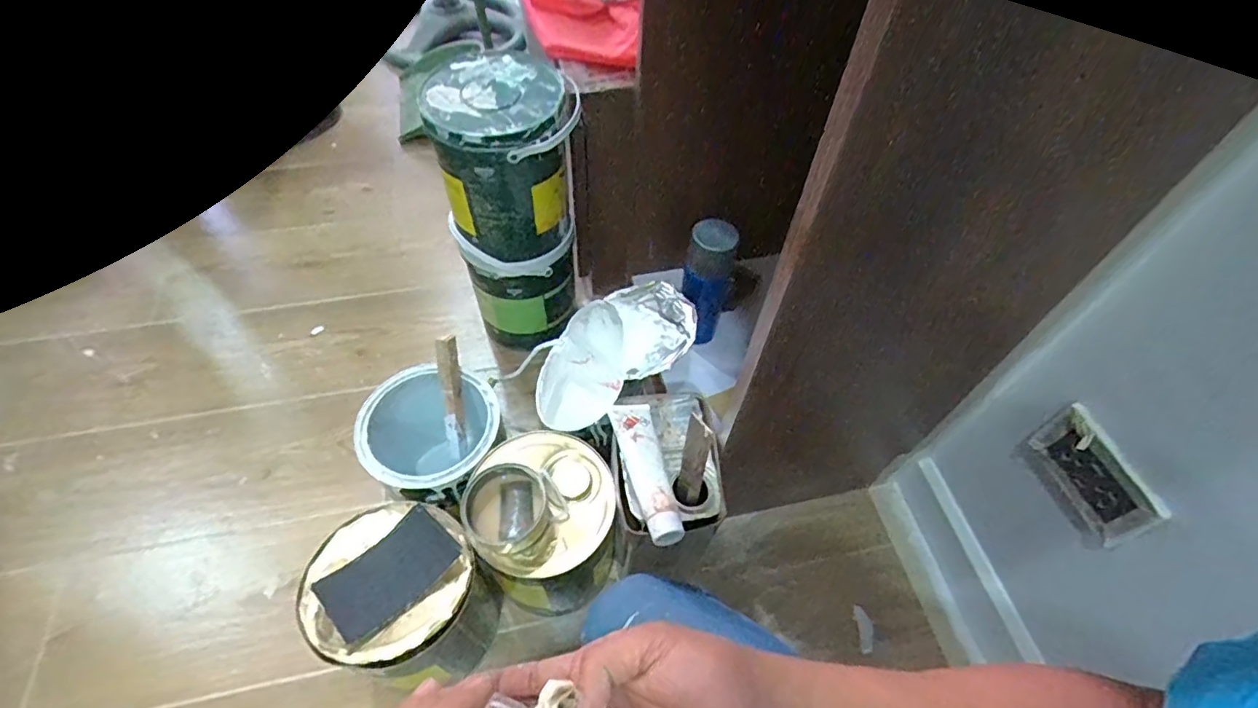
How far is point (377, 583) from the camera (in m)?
0.55
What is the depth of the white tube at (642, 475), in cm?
60.2
